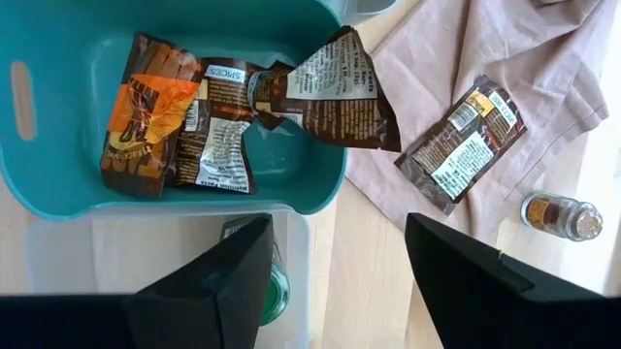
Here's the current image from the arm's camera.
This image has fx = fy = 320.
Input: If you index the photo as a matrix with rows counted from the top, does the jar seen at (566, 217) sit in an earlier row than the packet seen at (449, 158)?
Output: No
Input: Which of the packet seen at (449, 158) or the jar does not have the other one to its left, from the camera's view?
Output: The packet
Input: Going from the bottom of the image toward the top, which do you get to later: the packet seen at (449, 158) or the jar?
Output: The packet
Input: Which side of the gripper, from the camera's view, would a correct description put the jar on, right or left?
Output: Right
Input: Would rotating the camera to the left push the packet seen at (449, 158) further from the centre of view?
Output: Yes
